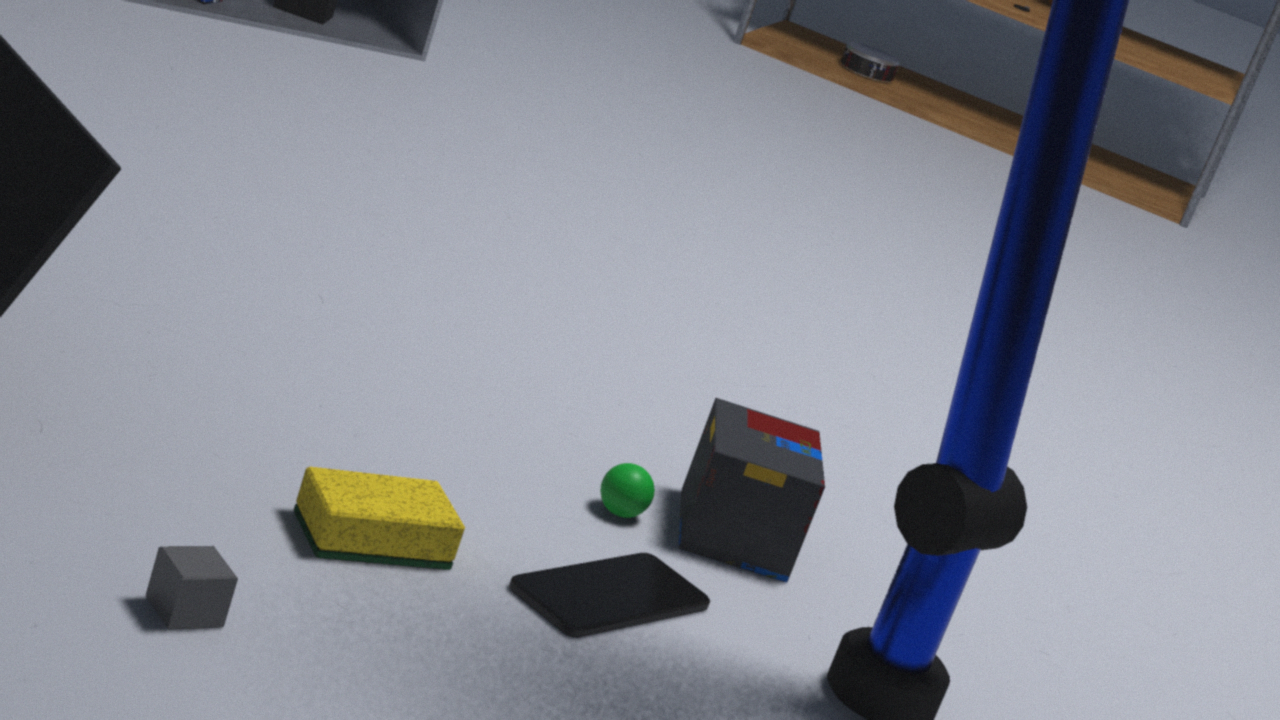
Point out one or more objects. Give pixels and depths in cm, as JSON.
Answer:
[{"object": "sponge", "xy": [378, 519], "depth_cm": 138.7}, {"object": "phone", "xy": [608, 594], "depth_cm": 145.0}]

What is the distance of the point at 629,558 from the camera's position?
1510 mm

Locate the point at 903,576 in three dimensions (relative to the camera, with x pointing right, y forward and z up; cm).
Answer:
(17.1, 141.3, -14.1)

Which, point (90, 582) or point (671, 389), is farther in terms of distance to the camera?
point (671, 389)

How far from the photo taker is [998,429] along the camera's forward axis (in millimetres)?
1371

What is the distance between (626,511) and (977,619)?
11.07 inches

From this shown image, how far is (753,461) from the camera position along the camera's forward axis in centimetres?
154.7

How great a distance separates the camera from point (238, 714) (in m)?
1.193

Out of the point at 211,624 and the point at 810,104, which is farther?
the point at 810,104

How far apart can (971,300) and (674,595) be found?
1009 millimetres

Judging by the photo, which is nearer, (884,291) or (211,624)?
(211,624)

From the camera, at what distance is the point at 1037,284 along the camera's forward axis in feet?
4.427

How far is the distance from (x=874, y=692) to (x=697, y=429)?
16.65 inches

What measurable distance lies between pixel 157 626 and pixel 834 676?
0.452 metres

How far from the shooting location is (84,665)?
118.8 cm

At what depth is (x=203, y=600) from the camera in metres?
1.251

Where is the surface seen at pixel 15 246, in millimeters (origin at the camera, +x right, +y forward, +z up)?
(-382, 1329, 69)

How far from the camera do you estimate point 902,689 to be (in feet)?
4.628
